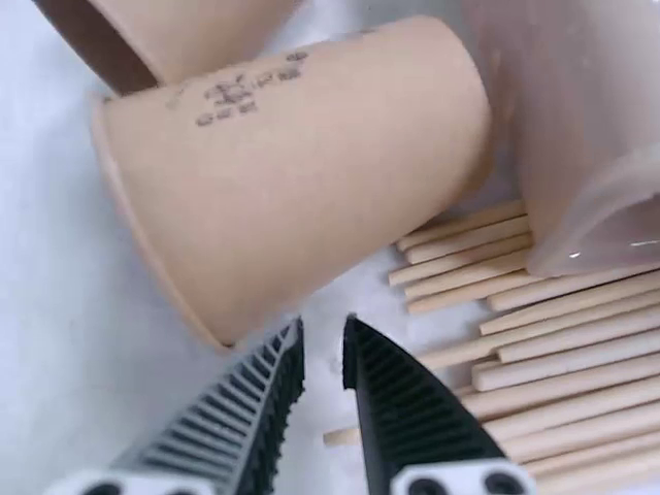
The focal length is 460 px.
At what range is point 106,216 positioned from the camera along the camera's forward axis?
0.210 metres

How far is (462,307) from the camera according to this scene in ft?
0.591

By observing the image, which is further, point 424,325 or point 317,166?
point 424,325

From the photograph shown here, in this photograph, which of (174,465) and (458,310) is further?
(458,310)

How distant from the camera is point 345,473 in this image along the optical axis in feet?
0.572

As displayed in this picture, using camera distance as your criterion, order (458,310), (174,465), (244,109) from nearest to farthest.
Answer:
1. (174,465)
2. (244,109)
3. (458,310)

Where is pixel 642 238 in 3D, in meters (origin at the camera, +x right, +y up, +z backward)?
(0.103, 0.003, -0.154)

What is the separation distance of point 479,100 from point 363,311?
0.296ft

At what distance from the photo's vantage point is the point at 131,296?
199mm

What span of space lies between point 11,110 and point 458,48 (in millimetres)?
210

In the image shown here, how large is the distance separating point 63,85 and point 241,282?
16.8cm

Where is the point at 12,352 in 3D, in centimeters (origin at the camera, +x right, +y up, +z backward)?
(-13.6, -4.4, -19.9)

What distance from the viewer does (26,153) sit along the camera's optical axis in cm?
21.8

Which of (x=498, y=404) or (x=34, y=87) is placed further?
(x=34, y=87)

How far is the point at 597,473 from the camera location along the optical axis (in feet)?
0.506

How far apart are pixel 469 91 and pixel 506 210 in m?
0.057

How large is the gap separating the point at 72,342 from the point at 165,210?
0.118m

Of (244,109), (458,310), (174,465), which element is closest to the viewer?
(174,465)

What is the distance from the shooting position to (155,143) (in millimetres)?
116

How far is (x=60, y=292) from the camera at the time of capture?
0.203 m

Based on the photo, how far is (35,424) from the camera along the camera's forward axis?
0.191m

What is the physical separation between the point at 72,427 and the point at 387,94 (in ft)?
0.580

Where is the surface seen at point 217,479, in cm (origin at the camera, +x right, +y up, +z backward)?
(-1.9, -3.8, -7.6)
